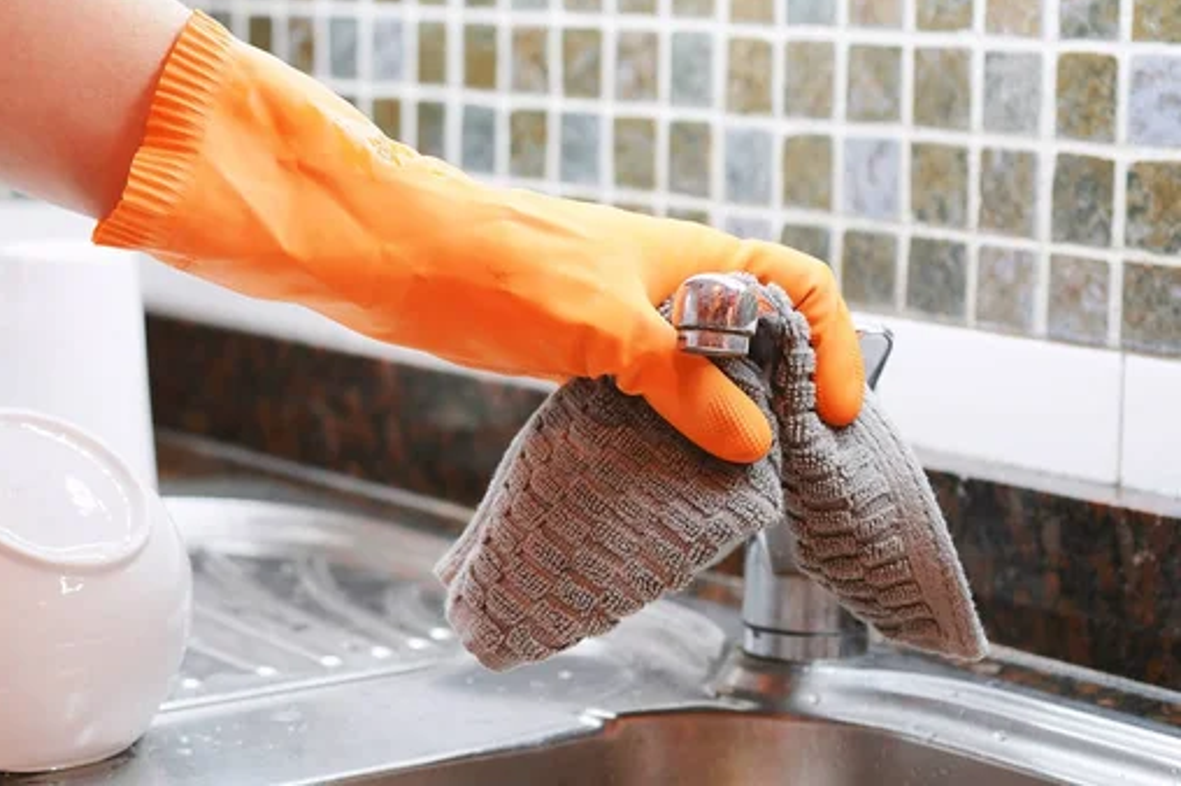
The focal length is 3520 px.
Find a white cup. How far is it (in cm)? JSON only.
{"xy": [70, 343], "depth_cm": 160.9}
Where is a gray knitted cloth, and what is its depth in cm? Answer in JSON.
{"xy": [693, 510], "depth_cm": 121.1}
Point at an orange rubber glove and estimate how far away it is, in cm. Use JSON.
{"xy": [442, 245], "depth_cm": 121.1}
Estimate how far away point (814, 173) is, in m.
1.567
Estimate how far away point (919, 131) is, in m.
1.515
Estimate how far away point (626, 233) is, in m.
1.245
